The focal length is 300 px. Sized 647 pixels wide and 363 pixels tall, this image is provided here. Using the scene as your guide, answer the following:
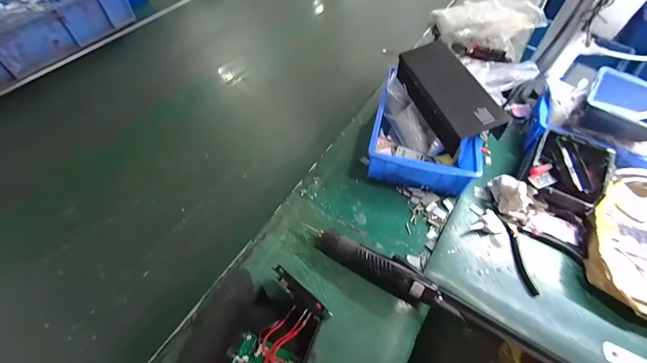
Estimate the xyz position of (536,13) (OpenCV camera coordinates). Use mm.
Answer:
(627, -494, 885)

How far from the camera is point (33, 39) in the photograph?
78.3 cm

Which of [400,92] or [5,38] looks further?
[5,38]

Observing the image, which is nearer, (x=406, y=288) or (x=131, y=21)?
(x=406, y=288)

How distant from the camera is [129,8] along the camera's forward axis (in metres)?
0.963

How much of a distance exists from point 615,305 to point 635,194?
0.718 feet

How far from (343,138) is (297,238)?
27.4cm

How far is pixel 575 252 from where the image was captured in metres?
0.513

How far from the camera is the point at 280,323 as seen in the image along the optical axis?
0.434 meters

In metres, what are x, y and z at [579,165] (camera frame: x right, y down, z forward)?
(0.473, -0.029, 0.555)

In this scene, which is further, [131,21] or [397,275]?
[131,21]

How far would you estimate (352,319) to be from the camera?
1.505ft

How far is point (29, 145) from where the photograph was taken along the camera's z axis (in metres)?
0.695

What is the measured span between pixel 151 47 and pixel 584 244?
1385 mm

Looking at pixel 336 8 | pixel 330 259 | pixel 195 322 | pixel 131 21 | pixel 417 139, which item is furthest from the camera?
pixel 336 8

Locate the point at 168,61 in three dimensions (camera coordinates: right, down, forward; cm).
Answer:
(-61.0, -47.4, 118.4)

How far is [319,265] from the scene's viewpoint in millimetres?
503

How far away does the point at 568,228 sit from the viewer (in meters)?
0.531

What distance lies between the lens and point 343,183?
61.5 centimetres

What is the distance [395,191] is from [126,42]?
1.070 meters

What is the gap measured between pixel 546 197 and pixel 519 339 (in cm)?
26.1

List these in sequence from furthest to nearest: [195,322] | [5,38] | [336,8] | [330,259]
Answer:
[336,8] → [5,38] → [330,259] → [195,322]

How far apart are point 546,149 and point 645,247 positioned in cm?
21.3
